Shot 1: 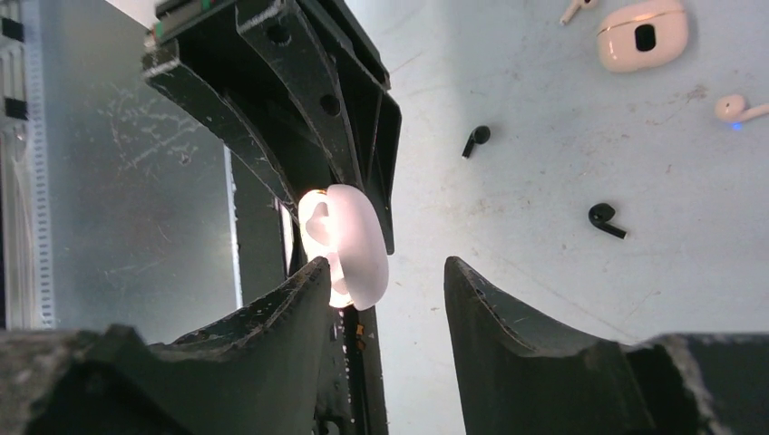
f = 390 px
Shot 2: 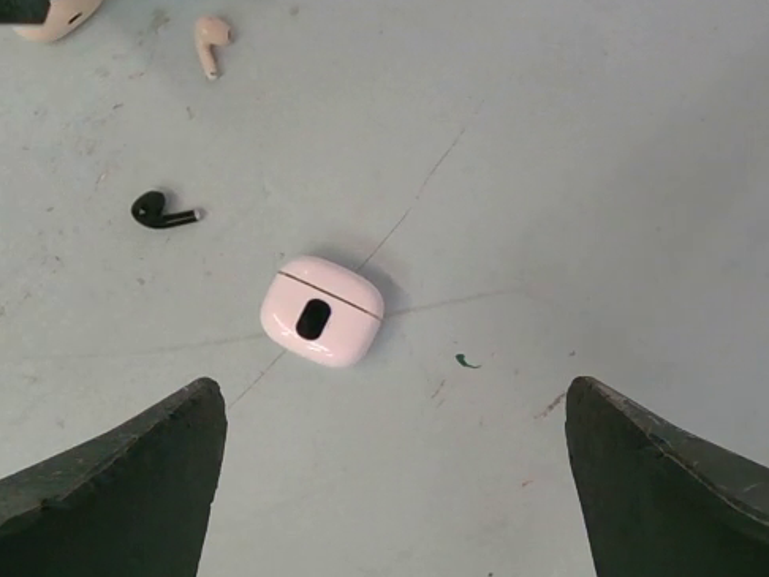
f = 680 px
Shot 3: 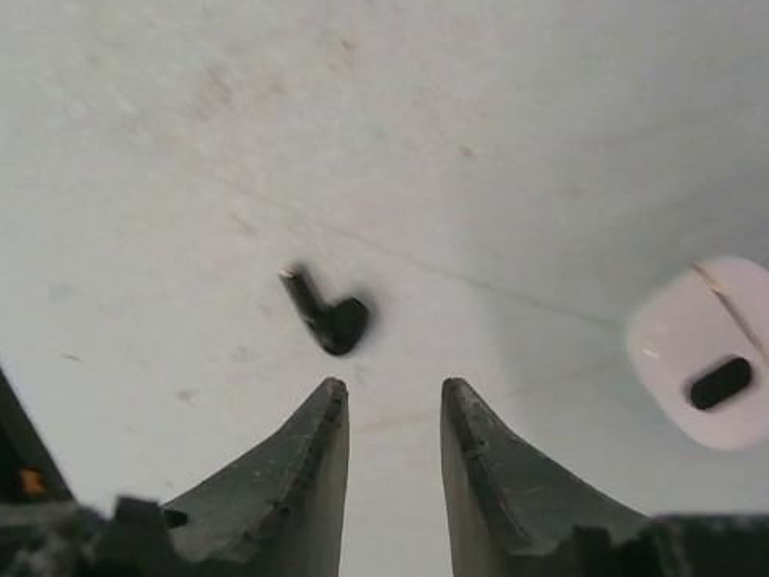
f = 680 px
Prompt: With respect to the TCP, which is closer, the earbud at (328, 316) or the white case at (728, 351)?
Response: the earbud

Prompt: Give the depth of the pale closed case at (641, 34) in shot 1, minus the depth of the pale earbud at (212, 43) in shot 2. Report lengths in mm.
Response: -82 millimeters

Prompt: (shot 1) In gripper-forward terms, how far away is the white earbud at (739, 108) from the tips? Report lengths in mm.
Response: 138 millimeters

